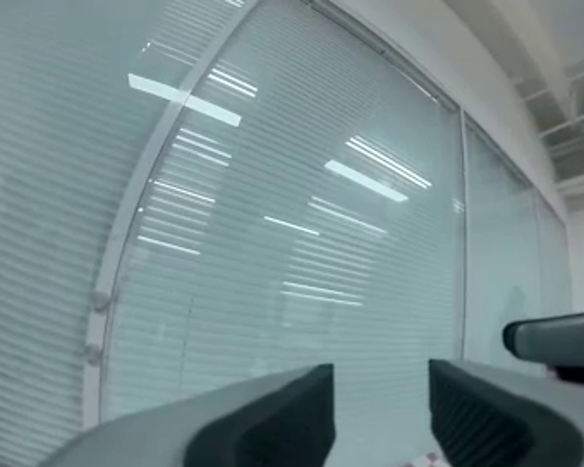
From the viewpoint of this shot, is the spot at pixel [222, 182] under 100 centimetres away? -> Yes
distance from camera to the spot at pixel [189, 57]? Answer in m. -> ~0.620 metres
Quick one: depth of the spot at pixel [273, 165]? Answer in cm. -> ~68.5 centimetres
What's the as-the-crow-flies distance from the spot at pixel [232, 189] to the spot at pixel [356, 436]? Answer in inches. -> ~29.2 inches
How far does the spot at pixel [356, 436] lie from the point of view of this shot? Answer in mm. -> ~608 millimetres
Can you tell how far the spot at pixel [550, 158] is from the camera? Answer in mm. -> ~1972 millimetres
